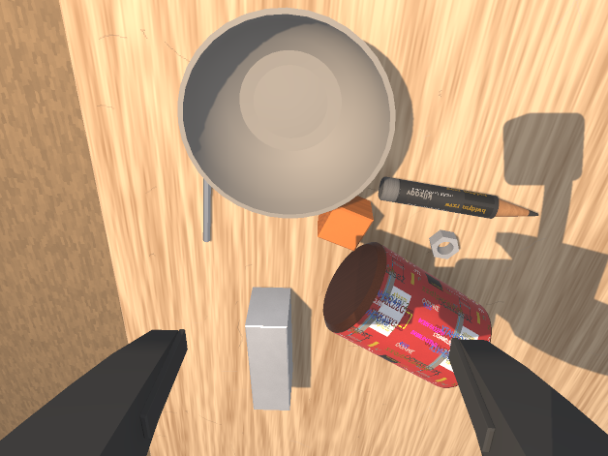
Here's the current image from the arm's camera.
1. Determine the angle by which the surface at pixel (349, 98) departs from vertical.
Approximately 51°.
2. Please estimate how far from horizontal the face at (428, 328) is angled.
Approximately 32°.
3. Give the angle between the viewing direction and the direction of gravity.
Approximately 33°.
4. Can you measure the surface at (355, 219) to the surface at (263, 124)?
Approximately 9.0 cm.
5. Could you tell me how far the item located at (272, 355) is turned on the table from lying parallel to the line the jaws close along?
Approximately 90°.
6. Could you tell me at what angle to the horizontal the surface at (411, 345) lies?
Approximately 7°.
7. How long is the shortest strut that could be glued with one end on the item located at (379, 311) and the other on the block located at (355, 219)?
Approximately 1.0 cm.
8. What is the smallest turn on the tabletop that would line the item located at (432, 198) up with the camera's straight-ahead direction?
Approximately 83°.
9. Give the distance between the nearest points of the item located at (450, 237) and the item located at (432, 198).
Approximately 2.2 cm.
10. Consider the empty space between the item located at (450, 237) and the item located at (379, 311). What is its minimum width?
Approximately 1.3 cm.
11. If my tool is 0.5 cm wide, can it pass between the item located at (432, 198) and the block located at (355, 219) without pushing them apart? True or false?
True.
